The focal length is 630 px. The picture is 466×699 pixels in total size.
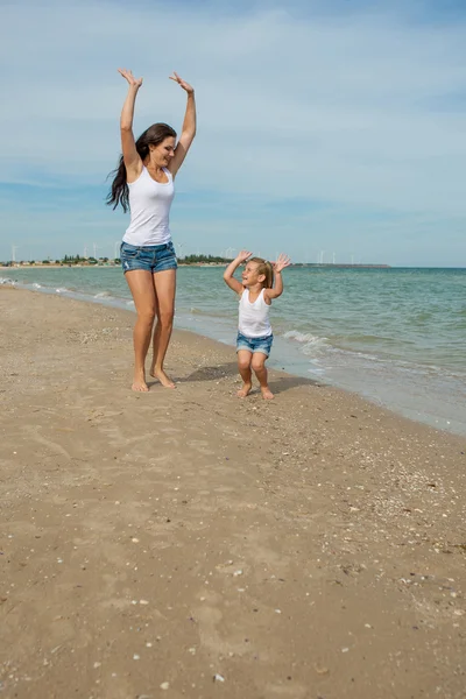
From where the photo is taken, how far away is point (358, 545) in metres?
2.89

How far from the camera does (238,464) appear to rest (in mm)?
3885

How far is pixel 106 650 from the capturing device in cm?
210

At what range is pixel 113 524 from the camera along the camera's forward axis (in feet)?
9.76

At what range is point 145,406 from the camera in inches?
198

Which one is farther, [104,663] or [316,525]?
[316,525]

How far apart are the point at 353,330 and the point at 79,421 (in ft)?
31.0

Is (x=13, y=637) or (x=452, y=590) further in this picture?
(x=452, y=590)

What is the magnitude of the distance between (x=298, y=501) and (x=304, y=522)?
274 millimetres

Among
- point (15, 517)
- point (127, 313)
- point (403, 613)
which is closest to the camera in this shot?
point (403, 613)

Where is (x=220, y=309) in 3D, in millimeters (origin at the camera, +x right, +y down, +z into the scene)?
(-367, -1205, 18750)

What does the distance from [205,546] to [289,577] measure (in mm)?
419

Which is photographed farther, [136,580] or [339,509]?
[339,509]

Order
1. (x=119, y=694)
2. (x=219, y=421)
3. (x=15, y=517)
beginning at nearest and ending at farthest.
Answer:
(x=119, y=694)
(x=15, y=517)
(x=219, y=421)

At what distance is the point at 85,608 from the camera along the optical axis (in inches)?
91.2

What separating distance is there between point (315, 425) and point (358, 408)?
3.40ft

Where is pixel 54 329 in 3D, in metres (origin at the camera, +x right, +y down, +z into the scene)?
(-3.22, -0.37, 11.24)

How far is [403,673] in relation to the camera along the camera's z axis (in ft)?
6.70

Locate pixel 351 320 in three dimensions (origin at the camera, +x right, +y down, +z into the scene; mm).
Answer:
(2894, -699, 15305)

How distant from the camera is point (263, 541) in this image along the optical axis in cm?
286

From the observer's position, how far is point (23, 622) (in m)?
2.23

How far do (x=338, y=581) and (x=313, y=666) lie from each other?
0.53m

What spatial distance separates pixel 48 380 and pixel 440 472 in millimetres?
3727
